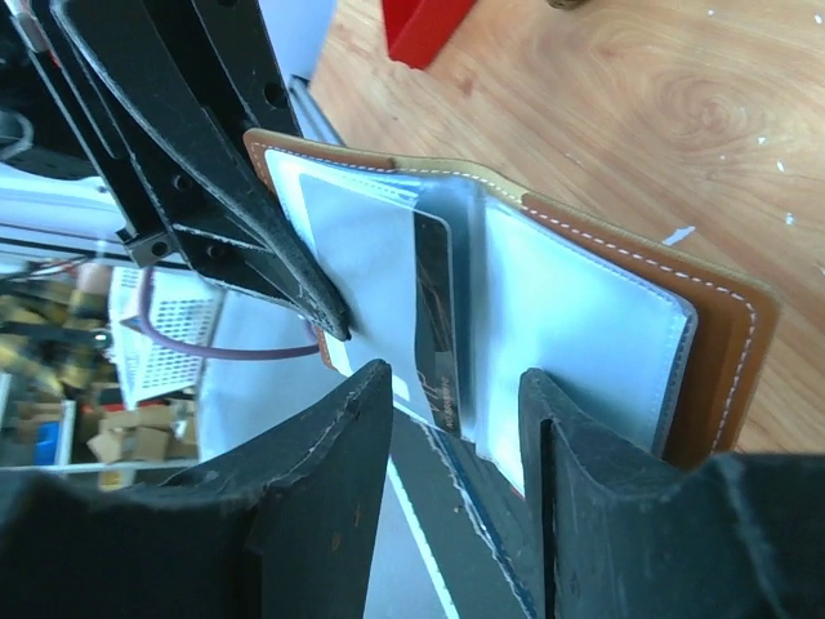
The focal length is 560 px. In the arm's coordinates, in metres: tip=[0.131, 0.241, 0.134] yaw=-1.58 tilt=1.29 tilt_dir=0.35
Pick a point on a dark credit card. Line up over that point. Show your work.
Dark credit card: at (435, 323)
Where the gripper would land: (484, 375)
Error right in the picture: about -0.005 m
Error up in the picture: about 0.014 m
Picture right, in the arm's axes = (cos(yaw), sin(yaw)) = (cos(-1.58), sin(-1.58)) = (-0.009, -1.000)
Picture up, in the arm's axes = (-sin(yaw), cos(yaw)) = (1.000, -0.009)
Move = error right * picture right + error up * picture up = -0.005 * (-0.009, -1.000) + 0.014 * (1.000, -0.009) = (0.014, 0.005) m
Target = tip + move = (0.131, 0.241) + (0.014, 0.005) = (0.145, 0.246) m
Length of the move = sqrt(0.014^2 + 0.005^2) = 0.015 m
Lined up to begin with (within 0.02 m)? 0.015 < 0.02, so yes
